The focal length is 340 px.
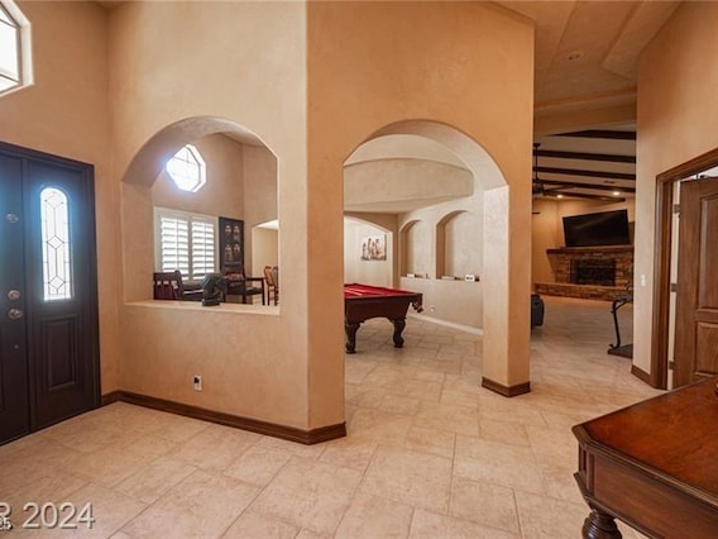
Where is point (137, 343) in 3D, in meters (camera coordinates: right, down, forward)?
(-2.21, 0.73, 3.29)

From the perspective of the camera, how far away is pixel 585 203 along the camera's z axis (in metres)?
12.9

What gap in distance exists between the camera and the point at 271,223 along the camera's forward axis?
850cm

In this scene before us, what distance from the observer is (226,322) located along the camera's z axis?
291 centimetres

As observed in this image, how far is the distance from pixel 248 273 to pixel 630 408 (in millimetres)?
7722

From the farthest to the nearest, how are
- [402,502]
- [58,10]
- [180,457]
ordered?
[58,10] → [180,457] → [402,502]

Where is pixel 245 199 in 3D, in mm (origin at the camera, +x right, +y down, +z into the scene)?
(-2632, -1620, 7770)

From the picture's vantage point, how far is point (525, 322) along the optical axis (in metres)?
3.66

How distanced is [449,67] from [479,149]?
0.79 m

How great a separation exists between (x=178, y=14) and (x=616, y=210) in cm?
1337

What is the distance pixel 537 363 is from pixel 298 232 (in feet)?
12.9

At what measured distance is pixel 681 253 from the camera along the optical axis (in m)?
3.61

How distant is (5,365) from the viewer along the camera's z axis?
2619 millimetres

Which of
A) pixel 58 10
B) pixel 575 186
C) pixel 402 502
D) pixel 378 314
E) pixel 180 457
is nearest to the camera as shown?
pixel 402 502

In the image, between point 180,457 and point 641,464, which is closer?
point 641,464

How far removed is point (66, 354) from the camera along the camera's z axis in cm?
303

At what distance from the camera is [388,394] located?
3.65 m

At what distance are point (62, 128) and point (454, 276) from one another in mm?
6895

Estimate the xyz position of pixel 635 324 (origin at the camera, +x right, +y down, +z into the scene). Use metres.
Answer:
(3.47, 0.69, 4.43)

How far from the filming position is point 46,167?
2.87 m

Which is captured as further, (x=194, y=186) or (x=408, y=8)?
(x=194, y=186)

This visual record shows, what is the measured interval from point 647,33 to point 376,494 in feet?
17.7

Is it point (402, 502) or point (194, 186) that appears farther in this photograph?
point (194, 186)
